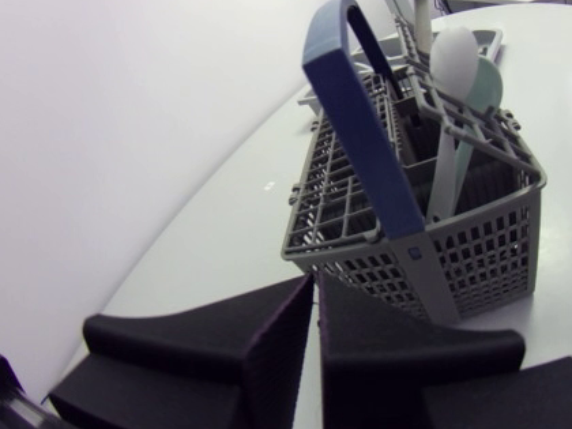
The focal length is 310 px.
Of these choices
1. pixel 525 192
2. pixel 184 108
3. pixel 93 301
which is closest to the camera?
pixel 525 192

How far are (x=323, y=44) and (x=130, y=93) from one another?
65.0 centimetres

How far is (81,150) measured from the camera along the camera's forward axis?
0.55 meters

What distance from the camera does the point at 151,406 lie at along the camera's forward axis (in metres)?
0.04

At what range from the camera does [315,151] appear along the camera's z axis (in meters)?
0.24

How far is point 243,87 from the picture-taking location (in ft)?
2.54

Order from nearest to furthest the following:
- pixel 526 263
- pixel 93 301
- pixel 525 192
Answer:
pixel 525 192
pixel 526 263
pixel 93 301

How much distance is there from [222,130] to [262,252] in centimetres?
45.7

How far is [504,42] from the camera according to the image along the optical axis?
1.414ft

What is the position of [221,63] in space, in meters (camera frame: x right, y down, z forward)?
(-0.178, -0.385, 0.721)

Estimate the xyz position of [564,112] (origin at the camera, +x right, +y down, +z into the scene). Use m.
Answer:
(0.335, -0.123, 0.246)

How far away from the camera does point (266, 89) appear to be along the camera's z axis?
0.82m

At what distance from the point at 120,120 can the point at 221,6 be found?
0.41 meters

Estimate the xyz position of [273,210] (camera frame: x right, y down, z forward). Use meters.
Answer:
(-0.020, -0.006, 0.464)

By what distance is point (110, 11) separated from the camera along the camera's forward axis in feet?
1.68

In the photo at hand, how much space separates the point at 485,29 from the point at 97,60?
82.8cm

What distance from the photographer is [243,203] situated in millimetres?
535

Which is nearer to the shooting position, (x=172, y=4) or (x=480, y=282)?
(x=480, y=282)

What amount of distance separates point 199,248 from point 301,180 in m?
0.35

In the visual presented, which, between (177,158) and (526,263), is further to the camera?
(177,158)

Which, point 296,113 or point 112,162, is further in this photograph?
point 296,113

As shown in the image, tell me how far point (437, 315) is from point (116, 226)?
651mm

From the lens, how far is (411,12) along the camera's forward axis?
0.80m
